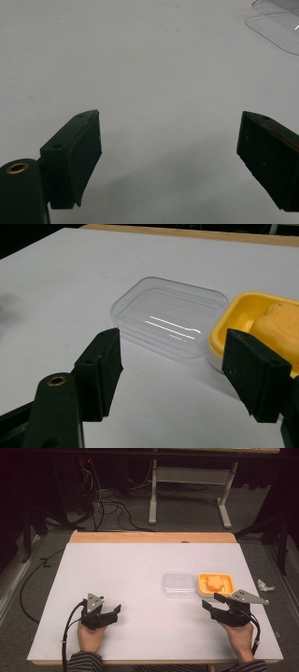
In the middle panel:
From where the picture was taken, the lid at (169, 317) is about 25.8 cm away.
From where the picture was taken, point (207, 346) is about 21.6 cm away.
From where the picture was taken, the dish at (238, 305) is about 20.6 cm away.
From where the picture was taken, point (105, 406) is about 7.6 cm away.
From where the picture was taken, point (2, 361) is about 25.4 cm away.
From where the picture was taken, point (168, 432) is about 16.4 cm away.
